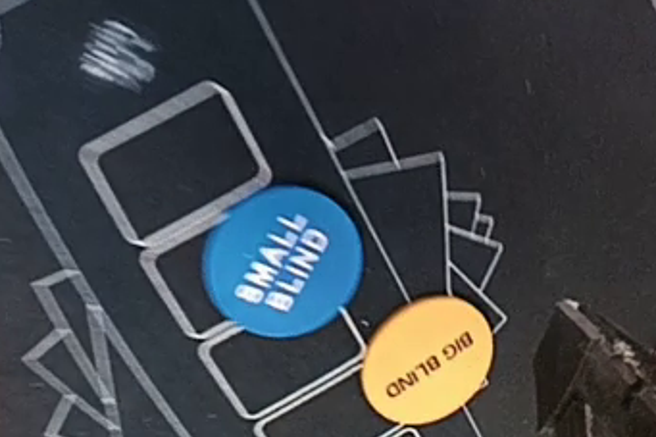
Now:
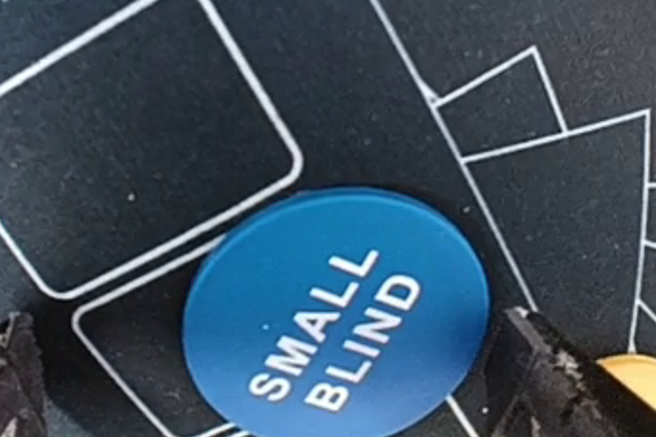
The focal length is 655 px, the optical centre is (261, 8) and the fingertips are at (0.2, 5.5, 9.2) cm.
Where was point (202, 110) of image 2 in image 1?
[219, 144]
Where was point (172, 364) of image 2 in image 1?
[196, 285]
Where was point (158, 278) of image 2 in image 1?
[196, 234]
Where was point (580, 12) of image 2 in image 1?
[402, 102]
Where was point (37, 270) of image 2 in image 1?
[127, 228]
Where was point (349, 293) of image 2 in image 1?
[291, 240]
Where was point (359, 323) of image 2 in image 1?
[297, 257]
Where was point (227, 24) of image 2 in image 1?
[233, 104]
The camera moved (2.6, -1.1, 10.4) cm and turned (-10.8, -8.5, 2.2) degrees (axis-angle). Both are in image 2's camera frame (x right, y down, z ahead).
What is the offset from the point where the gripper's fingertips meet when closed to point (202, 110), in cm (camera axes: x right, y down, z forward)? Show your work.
Match in image 1: (219, 144)
Lens distortion: small
Without the rotation = (219, 144) rotated by (10.8, 8.5, -2.2) degrees = (319, 18)
Parallax in x = 319 - 202 = 117 px
Pixels from centre = 319 - 261 = 58 px
Depth = (focal length * move right - pixels from centre * move ahead) / parallax = (655 * 2.6 - 58 * 10.4) / 117 = (1703 - 603.2) / 117 = 1099.8 / 117 = 9.4 cm
Right of the camera = (x - centre x) * depth / focal length = (202 - 261) * 9.4 / 655 = -0.8 cm
Down from the camera = (y - centre y) * depth / focal length = (110 - 8) * 9.4 / 655 = 1.5 cm
Offset = (right, down, depth) - fingertips = (-0.8, 1.5, 9.4) - (0.2, 5.5, 9.2) = (-1.0, -4.0, 0.2) cm
If I closed now, would that point be between the fingertips? no
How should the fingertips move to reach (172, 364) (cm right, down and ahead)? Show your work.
Match in image 1: (196, 285)
Lens distortion: large, but it mostly cancels out here
Without the rotation = (196, 285) rotated by (10.8, 8.5, -2.2) degrees = (302, 148)
Parallax in y = 148 - 364 = -216 px
Pixels from centre = 148 - 8 = 140 px
Depth = (focal length * move down - pixels from centre * move ahead) / parallax = (655 * (-1.1) - 140 * 10.4) / (-216) = (-720.5 - 1456) / (-216) = -2176.5 / (-216) = 10.1 cm
Right of the camera ~ -1.5 cm
Down from the camera ~ 6.2 cm
Offset = (right, down, depth) - fingertips = (-1.5, 6.2, 10.1) - (0.2, 5.5, 9.2) = (-1.7, 0.7, 0.9) cm
If I closed now, would that point be between the fingertips? maybe
